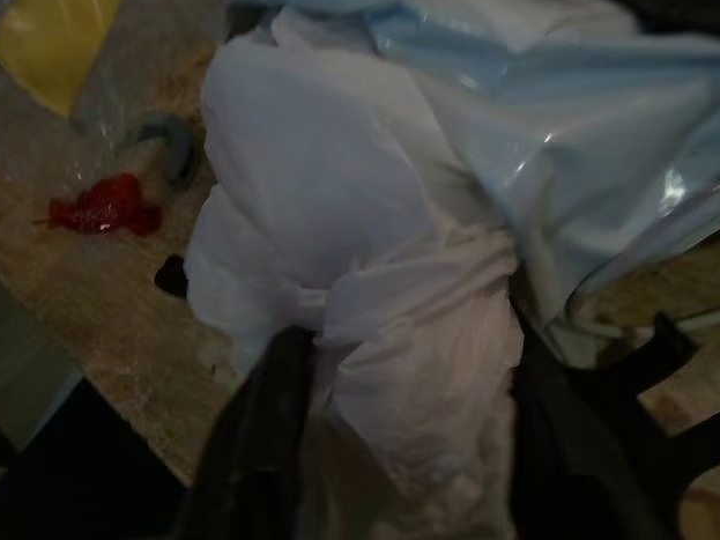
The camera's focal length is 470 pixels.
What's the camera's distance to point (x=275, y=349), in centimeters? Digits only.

8.6

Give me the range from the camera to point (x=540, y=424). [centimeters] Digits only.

6.9

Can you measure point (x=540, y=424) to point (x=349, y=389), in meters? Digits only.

0.029

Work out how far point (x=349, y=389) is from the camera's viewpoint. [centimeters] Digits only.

7.5

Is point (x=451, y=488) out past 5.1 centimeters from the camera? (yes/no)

yes

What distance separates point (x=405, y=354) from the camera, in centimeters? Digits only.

7.3

